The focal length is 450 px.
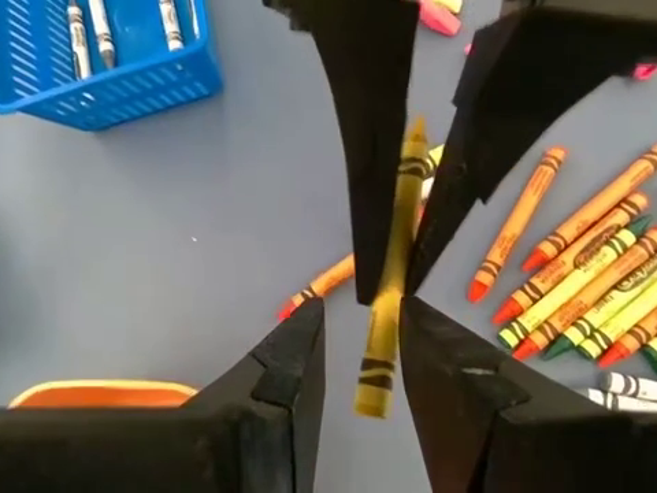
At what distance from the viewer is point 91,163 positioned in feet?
0.865

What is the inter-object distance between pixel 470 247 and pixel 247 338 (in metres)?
0.122

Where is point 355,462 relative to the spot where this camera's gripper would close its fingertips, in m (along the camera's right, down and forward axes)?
(0.003, 0.084, 0.102)

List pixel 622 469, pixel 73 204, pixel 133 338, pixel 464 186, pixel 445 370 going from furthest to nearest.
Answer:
pixel 73 204 → pixel 133 338 → pixel 464 186 → pixel 445 370 → pixel 622 469

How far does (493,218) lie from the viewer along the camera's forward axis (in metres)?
0.222

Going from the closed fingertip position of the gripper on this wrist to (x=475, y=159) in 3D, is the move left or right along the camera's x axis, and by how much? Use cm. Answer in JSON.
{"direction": "right", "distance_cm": 2.2}

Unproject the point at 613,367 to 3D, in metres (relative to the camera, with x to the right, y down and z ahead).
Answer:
(0.130, 0.055, 0.203)

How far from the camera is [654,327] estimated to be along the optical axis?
197 mm

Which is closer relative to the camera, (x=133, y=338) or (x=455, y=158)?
(x=455, y=158)

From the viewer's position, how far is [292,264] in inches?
9.18

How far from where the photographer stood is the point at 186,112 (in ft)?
0.851

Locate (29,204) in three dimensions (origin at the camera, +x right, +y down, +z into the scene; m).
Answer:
(-0.181, -0.025, 0.265)

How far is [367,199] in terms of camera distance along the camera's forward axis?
102mm

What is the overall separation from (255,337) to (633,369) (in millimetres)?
178

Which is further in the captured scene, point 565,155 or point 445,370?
point 565,155

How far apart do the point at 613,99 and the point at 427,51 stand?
97 mm

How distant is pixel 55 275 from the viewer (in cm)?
25.3

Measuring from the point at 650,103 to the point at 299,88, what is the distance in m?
0.180

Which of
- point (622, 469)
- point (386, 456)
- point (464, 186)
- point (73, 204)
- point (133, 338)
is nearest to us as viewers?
point (622, 469)

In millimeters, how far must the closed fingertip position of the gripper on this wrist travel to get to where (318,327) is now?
27

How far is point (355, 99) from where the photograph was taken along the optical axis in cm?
9.1

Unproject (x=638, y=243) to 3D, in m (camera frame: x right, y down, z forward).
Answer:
(0.143, -0.002, 0.206)

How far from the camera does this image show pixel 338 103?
0.092m

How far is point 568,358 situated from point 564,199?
0.076 metres

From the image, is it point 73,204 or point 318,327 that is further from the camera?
point 73,204

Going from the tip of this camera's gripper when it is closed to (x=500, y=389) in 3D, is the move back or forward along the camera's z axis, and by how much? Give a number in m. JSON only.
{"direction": "back", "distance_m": 0.047}

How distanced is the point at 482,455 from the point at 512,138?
0.060 m
